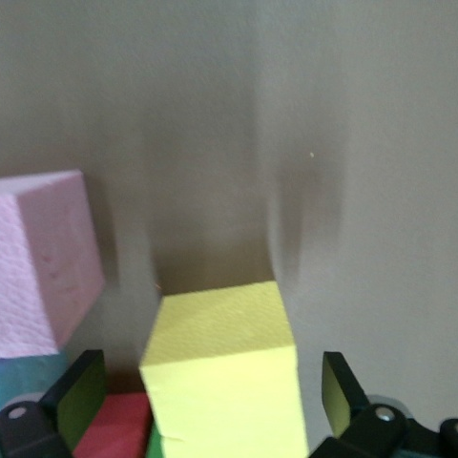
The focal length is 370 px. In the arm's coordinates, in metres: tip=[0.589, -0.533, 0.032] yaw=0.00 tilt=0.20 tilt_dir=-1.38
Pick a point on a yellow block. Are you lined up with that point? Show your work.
Yellow block: at (219, 363)
Spot straight below the gripper: (213, 372)
Offset right in the picture ≈ 0.004 m
Offset up in the picture ≈ 0.024 m
Picture right, in the arm's axes = (cos(yaw), sin(yaw)) = (cos(0.00), sin(0.00)) = (1.000, 0.000)
Picture up, in the arm's axes = (-sin(yaw), cos(yaw)) = (0.000, 1.000)
Move = offset right × picture right + offset up × picture up = 0.004 × (1.000, 0.000) + 0.024 × (0.000, 1.000) = (0.004, 0.024) m
New position = tip + move = (0.589, -0.533) + (0.004, 0.024) = (0.593, -0.509) m
Length of the move = √(0.004² + 0.024²) = 0.024 m
Lined up (within 0.02 m)? 0.024 ≥ 0.02, so no
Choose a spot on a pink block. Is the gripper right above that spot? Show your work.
Pink block: at (16, 279)
Spot straight below the gripper: (213, 372)
Offset right in the picture ≈ -0.065 m
Offset up in the picture ≈ 0.056 m
Picture right, in the arm's axes = (cos(yaw), sin(yaw)) = (cos(0.00), sin(0.00)) = (1.000, 0.000)
Picture up, in the arm's axes = (-sin(yaw), cos(yaw)) = (0.000, 1.000)
Move = offset right × picture right + offset up × picture up = -0.065 × (1.000, 0.000) + 0.056 × (0.000, 1.000) = (-0.065, 0.056) m
New position = tip + move = (0.589, -0.533) + (-0.065, 0.056) = (0.524, -0.477) m
Length of the move = √((-0.065)² + 0.056²) = 0.086 m
Lined up (within 0.02 m)? 0.086 ≥ 0.02, so no
